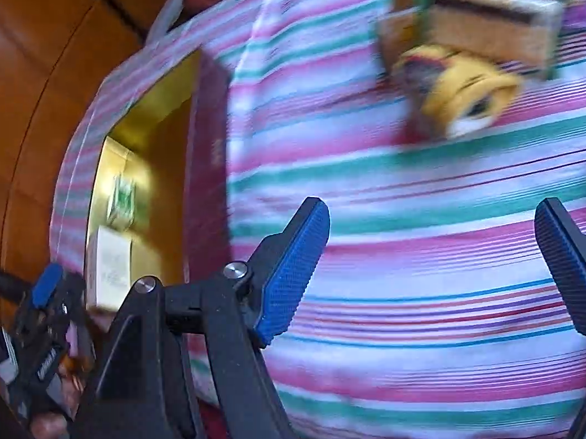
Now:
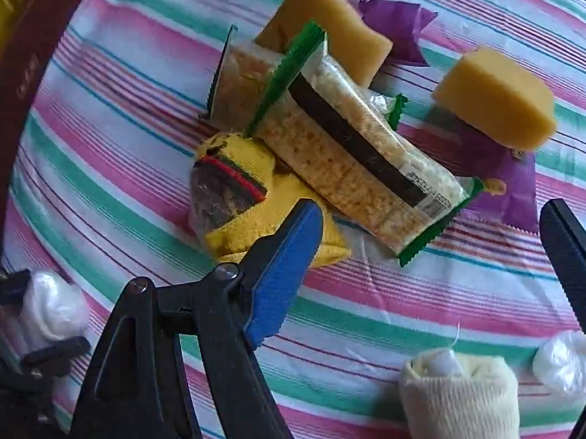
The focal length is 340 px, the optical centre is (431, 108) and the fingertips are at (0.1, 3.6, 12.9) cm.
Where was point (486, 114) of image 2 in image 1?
out of view
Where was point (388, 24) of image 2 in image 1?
out of view
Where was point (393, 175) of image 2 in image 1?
[515, 14]
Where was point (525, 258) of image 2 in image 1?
out of view
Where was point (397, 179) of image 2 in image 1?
[518, 16]
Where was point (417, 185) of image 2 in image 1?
[530, 12]
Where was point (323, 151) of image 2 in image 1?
[471, 24]
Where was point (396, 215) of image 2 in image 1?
[529, 39]
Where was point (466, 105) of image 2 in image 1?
out of view
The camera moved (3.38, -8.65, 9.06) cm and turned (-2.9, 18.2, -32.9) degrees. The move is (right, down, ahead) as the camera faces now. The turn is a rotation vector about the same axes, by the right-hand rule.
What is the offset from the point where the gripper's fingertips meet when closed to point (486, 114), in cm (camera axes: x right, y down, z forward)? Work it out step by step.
In image 1: out of view, so can't triangulate
Depth by eye ≈ 18.1 cm
Right of the camera = (x - centre x) * depth / focal length = (486 - 431) * 18.1 / 340 = 2.9 cm
Down from the camera = (y - centre y) * depth / focal length = (114 - 108) * 18.1 / 340 = 0.3 cm
From the fingertips = (right, down, depth) - fingertips = (2.9, 0.3, 18.1) - (0.1, 3.6, 12.9) = (2.8, -3.3, 5.2) cm
Would the fingertips close on that exact spot? no
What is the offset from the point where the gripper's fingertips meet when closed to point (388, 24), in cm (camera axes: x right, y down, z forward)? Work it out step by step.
In image 1: out of view, so can't triangulate
Depth by eye ≈ 20.9 cm
Right of the camera = (x - centre x) * depth / focal length = (388 - 431) * 20.9 / 340 = -2.6 cm
Down from the camera = (y - centre y) * depth / focal length = (24 - 108) * 20.9 / 340 = -5.2 cm
From the fingertips = (right, down, depth) - fingertips = (-2.6, -5.2, 20.9) - (0.1, 3.6, 12.9) = (-2.7, -8.8, 8.0) cm
Would the fingertips close on that exact spot? no
